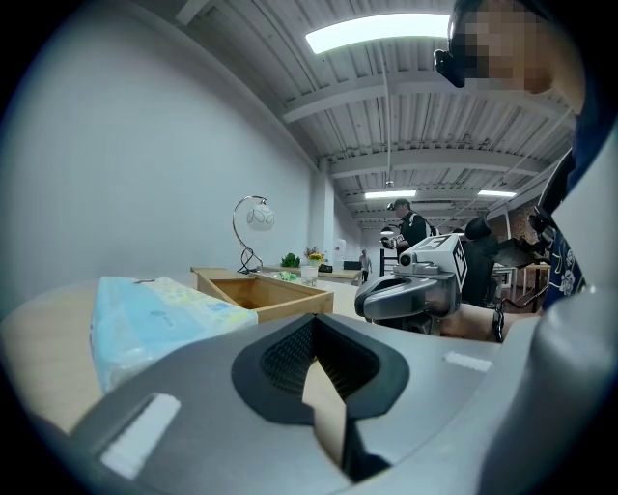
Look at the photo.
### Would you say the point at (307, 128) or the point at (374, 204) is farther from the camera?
The point at (374, 204)

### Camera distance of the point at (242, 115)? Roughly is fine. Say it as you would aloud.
One hundred twenty-three centimetres

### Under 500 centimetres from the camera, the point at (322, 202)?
Yep

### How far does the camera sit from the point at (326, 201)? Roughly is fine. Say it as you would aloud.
Two hundred seventy-two centimetres

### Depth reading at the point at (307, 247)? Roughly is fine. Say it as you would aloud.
Two hundred fifty-six centimetres

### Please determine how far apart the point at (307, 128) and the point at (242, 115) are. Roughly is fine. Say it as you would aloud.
One hundred thirty-one centimetres

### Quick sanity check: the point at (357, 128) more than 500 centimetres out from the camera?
Nope

